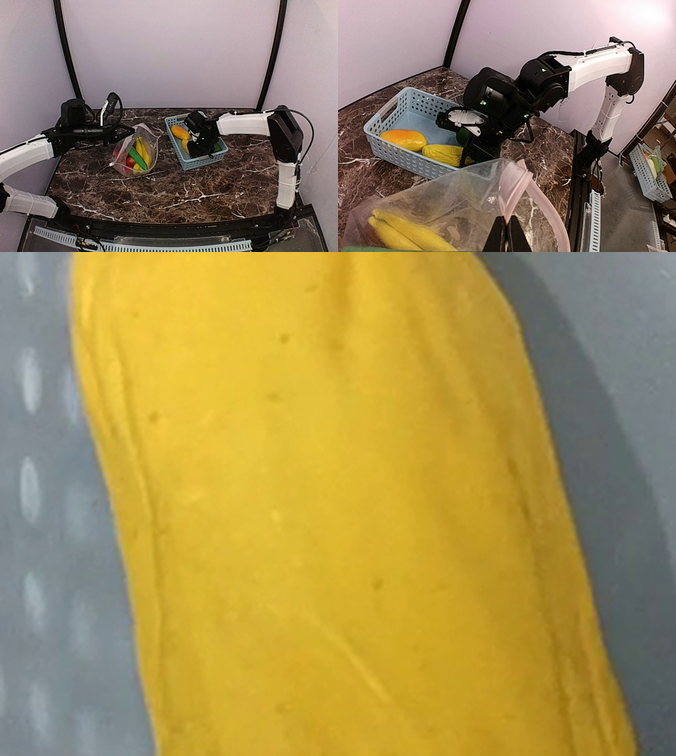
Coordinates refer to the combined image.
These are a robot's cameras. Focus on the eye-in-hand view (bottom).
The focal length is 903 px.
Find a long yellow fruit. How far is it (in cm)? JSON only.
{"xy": [364, 636], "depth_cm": 6.6}
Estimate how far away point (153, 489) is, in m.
0.066
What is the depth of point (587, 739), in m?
0.076
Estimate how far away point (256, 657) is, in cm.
6.6
